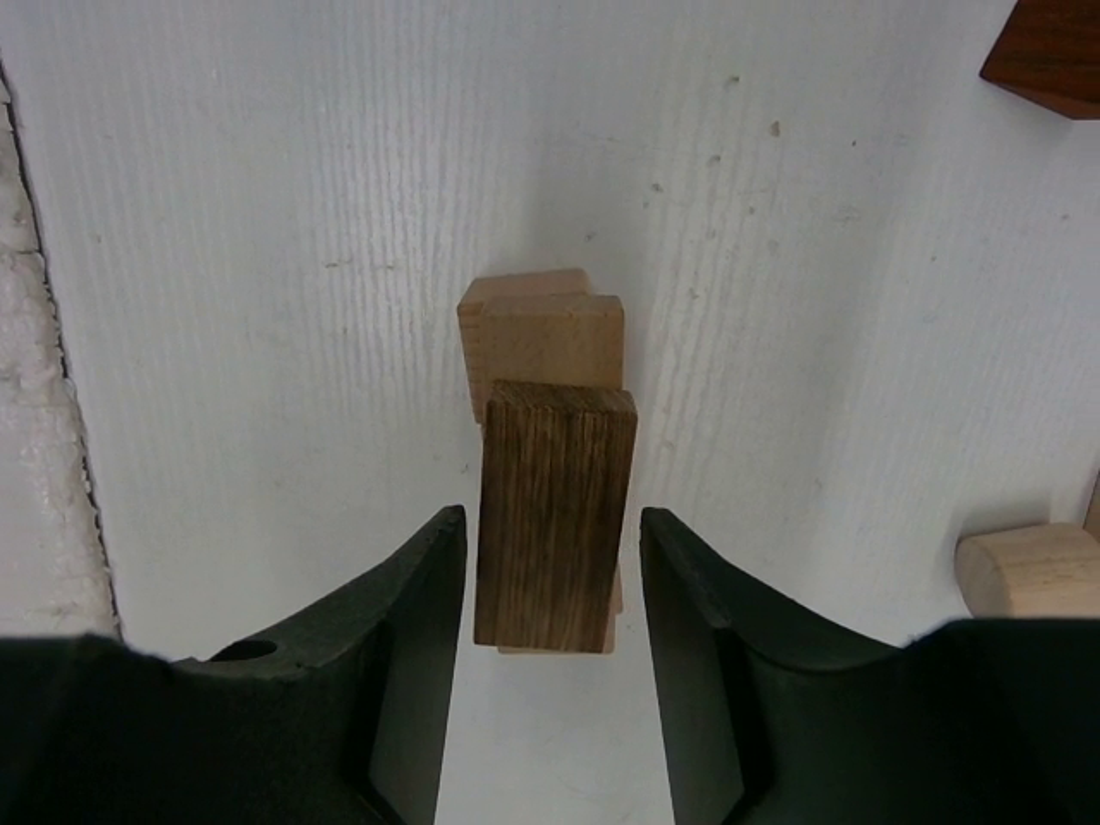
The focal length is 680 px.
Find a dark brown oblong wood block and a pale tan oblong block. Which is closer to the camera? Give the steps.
Dark brown oblong wood block: at (559, 442), depth ≈ 13.3 cm
Pale tan oblong block: at (1033, 571), depth ≈ 18.6 cm
Depths: 13.3 < 18.6
Answer: dark brown oblong wood block
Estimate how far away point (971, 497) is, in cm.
20.3
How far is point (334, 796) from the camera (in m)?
0.065
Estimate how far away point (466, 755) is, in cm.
24.3
